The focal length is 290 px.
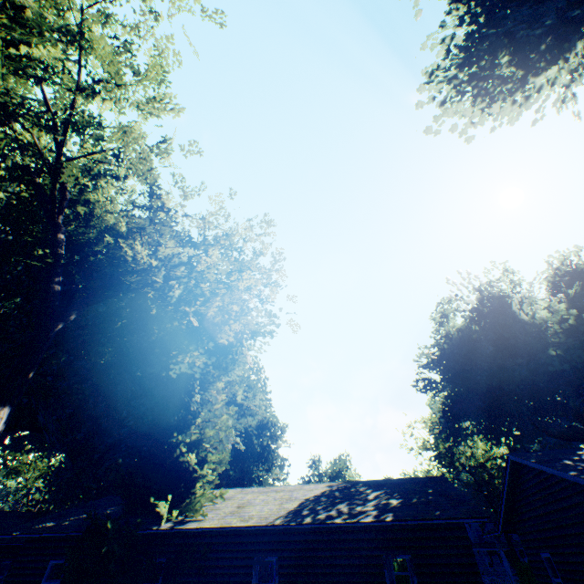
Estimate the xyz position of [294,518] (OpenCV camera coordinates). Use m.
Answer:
(0.09, 8.88, 11.43)

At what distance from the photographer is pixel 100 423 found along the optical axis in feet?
46.6

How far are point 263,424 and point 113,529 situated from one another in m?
18.8

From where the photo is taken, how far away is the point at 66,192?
41.2 feet

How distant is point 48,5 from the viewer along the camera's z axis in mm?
10352

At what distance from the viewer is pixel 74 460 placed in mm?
14328

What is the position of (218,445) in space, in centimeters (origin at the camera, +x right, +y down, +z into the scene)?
(-429, 898, 1705)

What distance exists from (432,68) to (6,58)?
19518mm

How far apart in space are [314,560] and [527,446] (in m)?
72.4

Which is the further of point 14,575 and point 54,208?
point 14,575

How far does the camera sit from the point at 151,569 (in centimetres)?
1201

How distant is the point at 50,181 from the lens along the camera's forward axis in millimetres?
10812

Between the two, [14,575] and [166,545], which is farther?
[14,575]

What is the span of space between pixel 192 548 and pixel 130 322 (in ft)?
32.1

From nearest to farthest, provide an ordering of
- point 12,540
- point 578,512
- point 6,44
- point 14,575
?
point 578,512
point 6,44
point 14,575
point 12,540

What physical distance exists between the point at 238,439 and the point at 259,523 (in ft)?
40.1

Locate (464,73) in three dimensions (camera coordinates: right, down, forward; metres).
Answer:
(8.23, -10.40, 13.90)

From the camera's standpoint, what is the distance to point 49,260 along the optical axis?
10.2m

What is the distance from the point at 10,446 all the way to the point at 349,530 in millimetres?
15611

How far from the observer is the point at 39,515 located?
25.0 meters

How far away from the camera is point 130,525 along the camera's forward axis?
12.8 meters

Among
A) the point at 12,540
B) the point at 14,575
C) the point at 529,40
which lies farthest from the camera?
the point at 12,540
